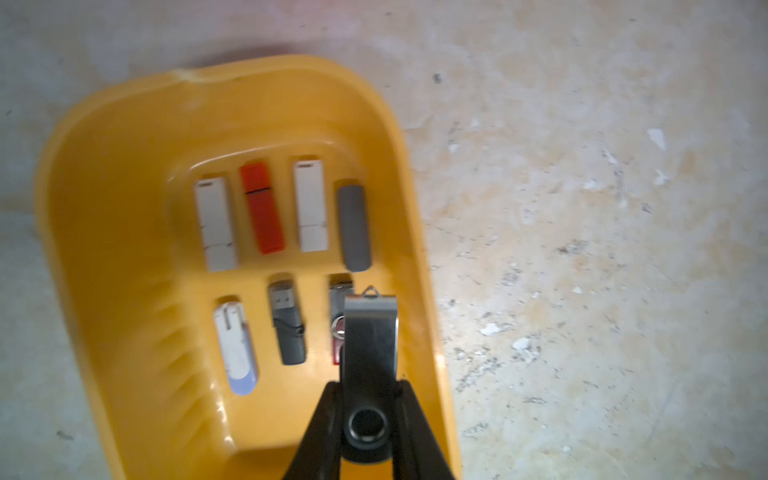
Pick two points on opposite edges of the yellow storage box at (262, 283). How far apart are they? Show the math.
Real span ≈ 16.7 cm
Opposite edges: (64, 317), (426, 256)
Span in pixels = √((426 - 64)² + (317 - 256)²) = 367 px
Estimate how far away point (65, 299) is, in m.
0.120
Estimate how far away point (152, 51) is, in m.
0.173
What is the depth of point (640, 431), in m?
0.220
